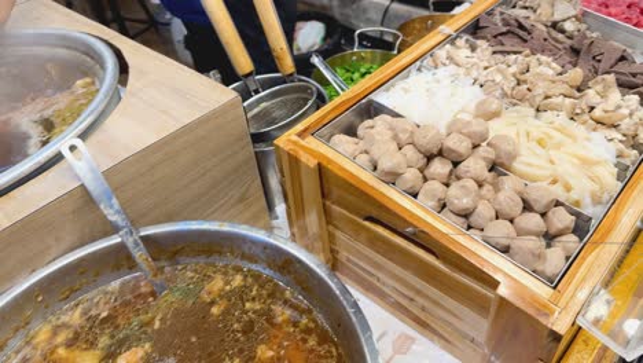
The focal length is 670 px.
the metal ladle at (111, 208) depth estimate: 0.90 m
